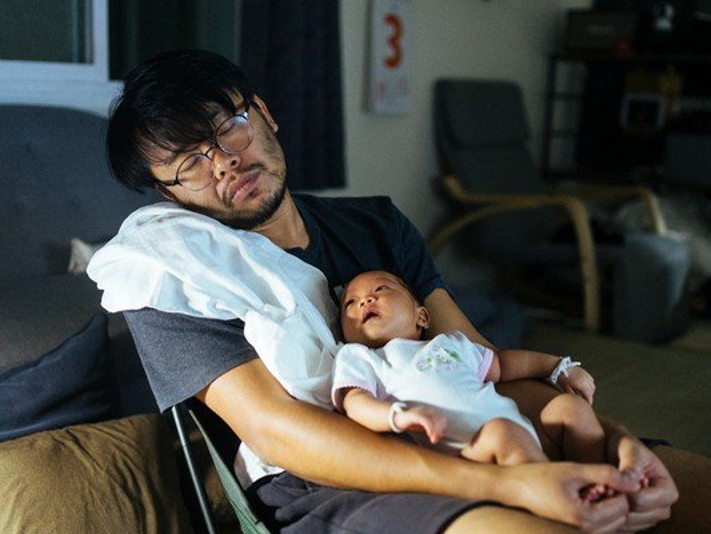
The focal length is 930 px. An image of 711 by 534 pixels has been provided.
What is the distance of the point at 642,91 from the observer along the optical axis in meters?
4.63

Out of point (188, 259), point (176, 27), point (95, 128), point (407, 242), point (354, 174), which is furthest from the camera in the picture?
point (354, 174)

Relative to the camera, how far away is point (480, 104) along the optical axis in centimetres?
411

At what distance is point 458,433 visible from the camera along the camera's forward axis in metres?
1.17

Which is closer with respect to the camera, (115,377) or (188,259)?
(188,259)

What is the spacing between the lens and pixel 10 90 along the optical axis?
7.67 ft

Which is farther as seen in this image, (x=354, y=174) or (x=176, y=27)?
(x=354, y=174)

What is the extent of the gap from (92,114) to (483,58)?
93.8 inches

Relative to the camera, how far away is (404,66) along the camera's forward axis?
374cm

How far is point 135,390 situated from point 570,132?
366cm

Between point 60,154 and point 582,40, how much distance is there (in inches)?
123

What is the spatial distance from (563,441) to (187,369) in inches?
19.9

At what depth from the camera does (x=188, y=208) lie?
1.39 meters

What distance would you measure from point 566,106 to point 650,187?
727mm

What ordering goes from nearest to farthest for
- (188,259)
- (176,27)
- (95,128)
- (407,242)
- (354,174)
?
(188,259), (407,242), (95,128), (176,27), (354,174)

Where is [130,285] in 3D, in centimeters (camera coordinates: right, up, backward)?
(-30, -2, -125)

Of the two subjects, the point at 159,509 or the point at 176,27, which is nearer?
the point at 159,509

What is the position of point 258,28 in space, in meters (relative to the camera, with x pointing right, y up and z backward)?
(-0.30, 0.74, -2.89)

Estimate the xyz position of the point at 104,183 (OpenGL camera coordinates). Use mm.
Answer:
(-594, 198, -2224)

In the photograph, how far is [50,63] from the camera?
8.02ft

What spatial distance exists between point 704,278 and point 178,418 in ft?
10.3

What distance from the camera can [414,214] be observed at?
13.2 feet

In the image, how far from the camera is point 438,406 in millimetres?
1173
